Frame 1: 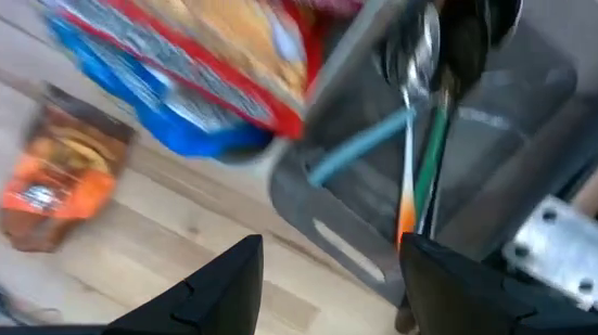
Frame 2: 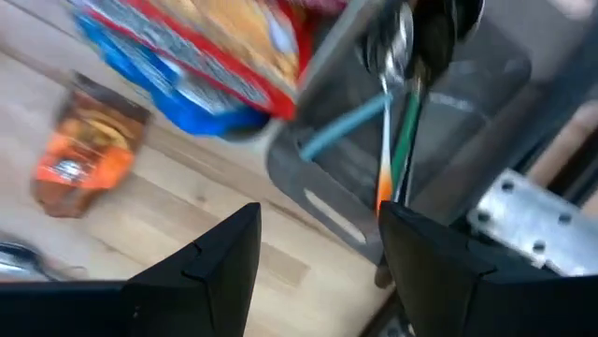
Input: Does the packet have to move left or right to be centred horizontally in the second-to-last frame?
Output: Right
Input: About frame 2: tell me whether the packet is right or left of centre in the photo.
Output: Left
